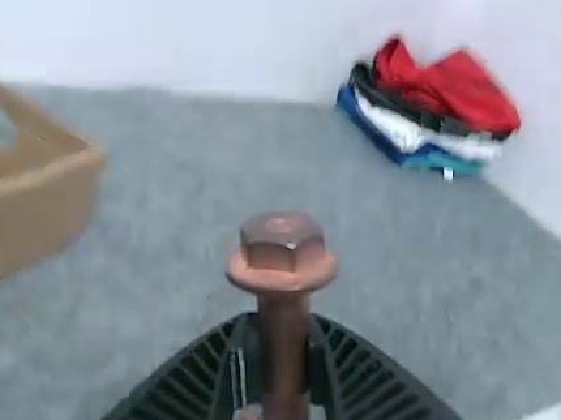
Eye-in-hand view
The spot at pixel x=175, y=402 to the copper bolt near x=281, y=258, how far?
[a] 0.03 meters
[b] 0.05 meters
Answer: a
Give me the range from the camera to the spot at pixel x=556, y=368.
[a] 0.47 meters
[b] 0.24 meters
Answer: a
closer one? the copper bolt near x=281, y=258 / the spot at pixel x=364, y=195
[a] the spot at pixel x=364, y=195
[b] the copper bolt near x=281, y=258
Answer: b
